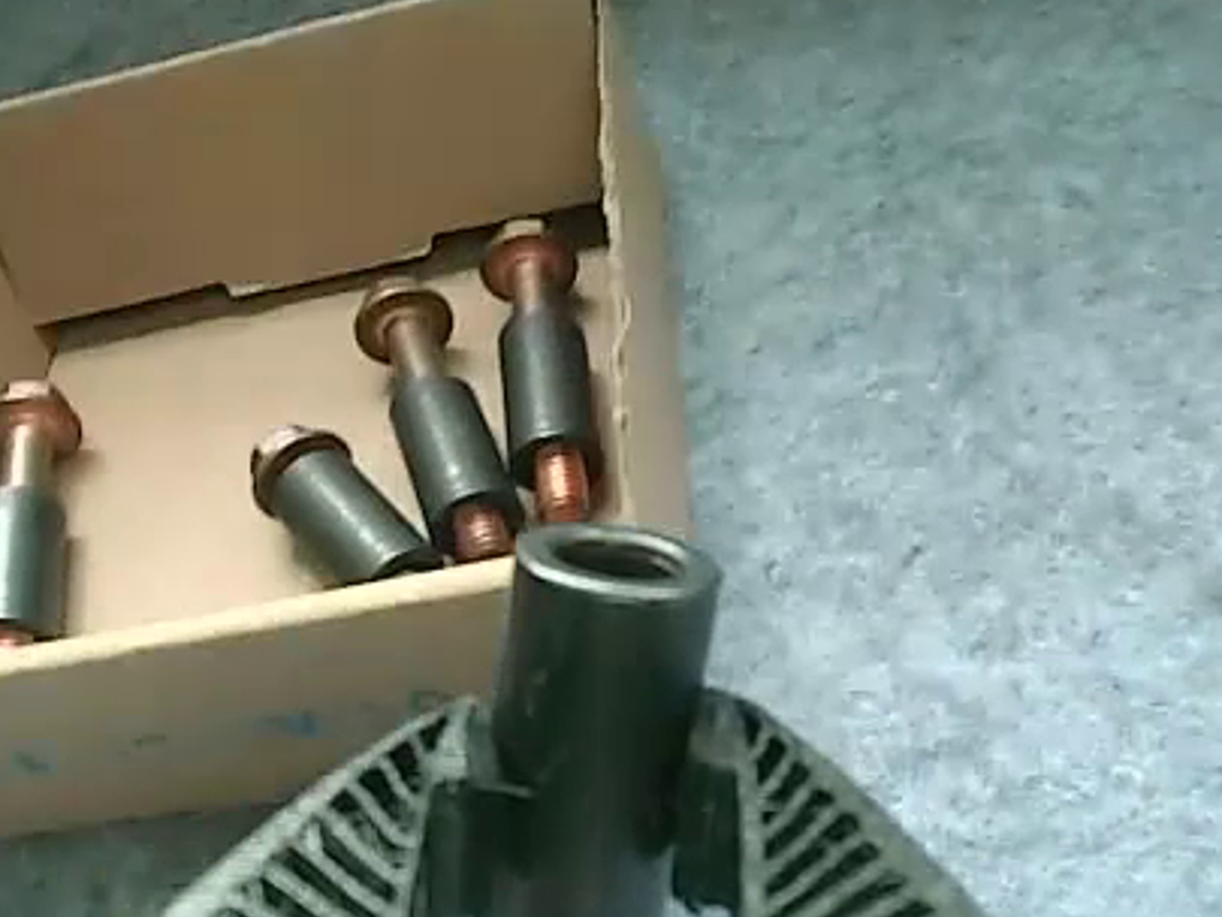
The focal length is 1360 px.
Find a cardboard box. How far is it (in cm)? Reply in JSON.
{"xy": [164, 233], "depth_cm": 30.9}
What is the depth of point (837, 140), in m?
0.310
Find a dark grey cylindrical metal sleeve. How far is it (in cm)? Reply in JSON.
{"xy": [614, 607], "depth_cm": 10.8}
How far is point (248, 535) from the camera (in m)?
0.274
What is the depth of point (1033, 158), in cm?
29.0
